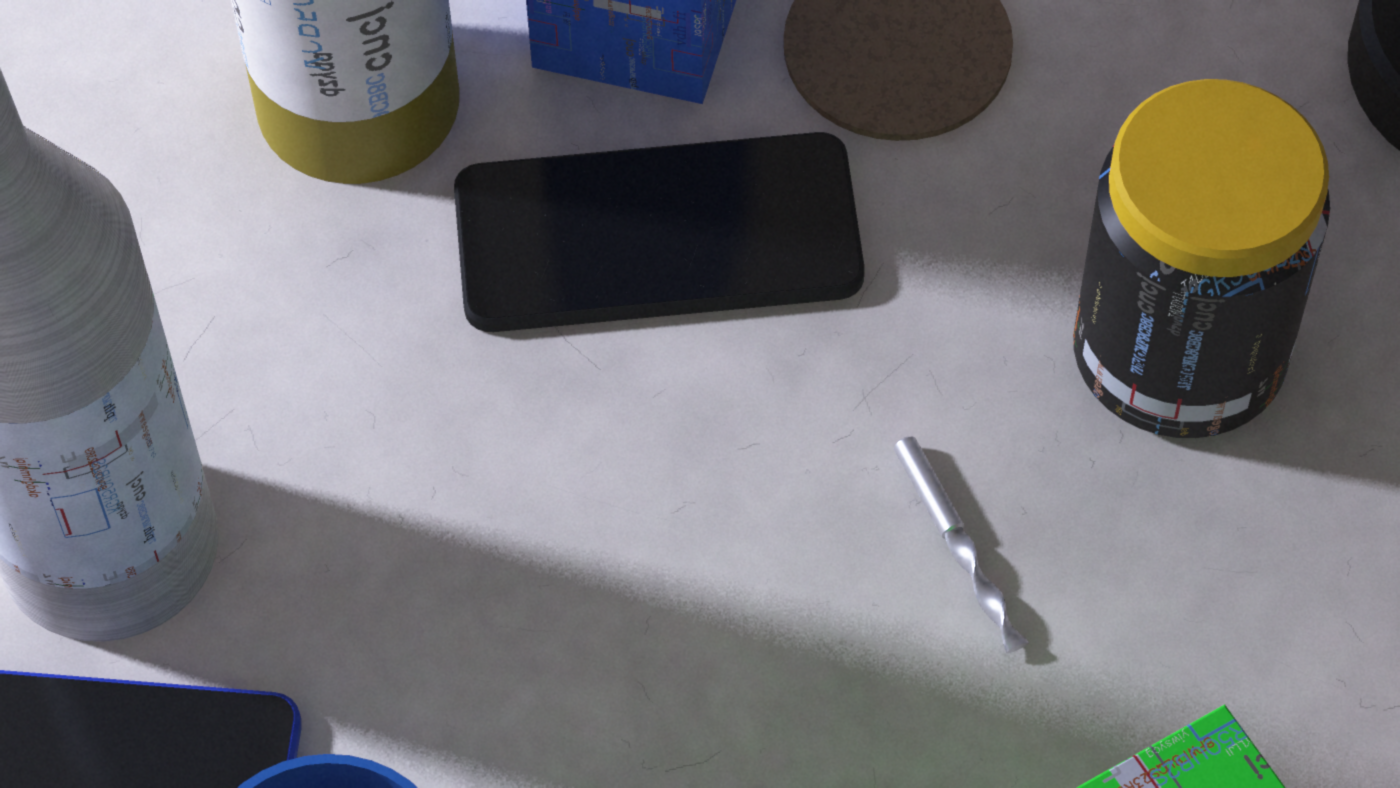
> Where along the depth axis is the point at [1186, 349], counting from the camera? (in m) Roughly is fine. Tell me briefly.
Roughly 1.1 m.
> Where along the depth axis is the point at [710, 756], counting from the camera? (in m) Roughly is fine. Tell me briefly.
Roughly 1.1 m.
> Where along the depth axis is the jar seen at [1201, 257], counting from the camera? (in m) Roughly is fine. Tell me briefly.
Roughly 1.1 m.
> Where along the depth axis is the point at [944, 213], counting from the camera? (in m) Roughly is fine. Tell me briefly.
Roughly 1.2 m.
